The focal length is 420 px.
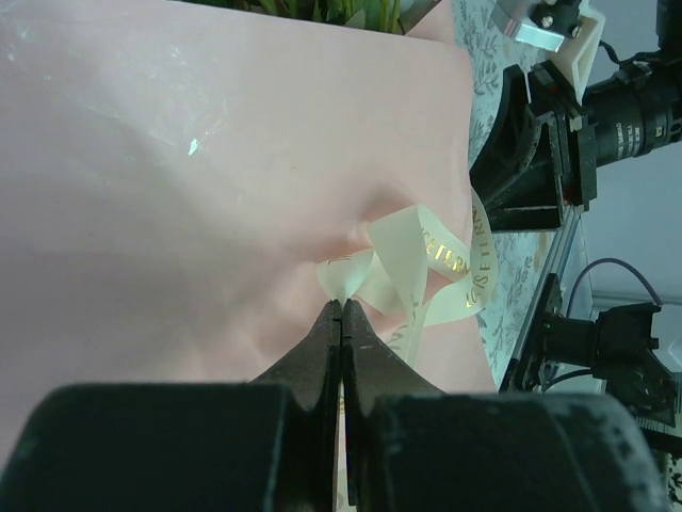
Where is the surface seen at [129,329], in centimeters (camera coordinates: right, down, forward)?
(-6.3, 2.1, 12.0)

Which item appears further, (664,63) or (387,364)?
(664,63)

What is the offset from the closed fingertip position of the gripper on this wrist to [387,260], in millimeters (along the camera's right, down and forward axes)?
(20, -18, 43)

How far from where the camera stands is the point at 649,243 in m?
0.74

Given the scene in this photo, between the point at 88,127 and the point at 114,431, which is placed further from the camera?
the point at 88,127

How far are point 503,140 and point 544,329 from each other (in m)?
0.35

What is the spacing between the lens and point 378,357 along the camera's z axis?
0.304ft

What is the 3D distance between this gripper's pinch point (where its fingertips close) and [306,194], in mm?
50

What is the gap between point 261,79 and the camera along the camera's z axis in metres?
0.14

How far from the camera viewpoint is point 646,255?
756mm

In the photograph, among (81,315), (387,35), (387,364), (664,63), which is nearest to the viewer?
(387,364)

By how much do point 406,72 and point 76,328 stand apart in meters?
0.17

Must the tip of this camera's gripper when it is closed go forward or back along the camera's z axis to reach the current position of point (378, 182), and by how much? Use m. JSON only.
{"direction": "forward", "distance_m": 0.049}

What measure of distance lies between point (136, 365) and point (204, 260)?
3.8 cm

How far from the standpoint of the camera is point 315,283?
0.18 m

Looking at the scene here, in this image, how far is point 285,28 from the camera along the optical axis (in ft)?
0.46

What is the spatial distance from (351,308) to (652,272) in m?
0.85

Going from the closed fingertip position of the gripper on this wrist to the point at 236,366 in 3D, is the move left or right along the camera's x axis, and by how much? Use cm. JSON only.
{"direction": "left", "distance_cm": 3.9}

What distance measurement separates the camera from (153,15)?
10.9 cm

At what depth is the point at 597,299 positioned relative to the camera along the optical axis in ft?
2.86

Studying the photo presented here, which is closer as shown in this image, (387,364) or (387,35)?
(387,364)

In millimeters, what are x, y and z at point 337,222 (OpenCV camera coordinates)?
(-4, -15, 184)

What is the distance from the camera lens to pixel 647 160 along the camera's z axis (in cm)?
65.3

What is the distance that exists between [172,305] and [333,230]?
0.251 feet

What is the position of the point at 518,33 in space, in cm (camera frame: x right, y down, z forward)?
(9.6, -12.6, 23.2)

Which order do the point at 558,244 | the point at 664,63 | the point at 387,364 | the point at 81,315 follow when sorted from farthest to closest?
the point at 558,244 > the point at 664,63 > the point at 81,315 > the point at 387,364

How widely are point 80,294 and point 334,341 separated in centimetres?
6.8
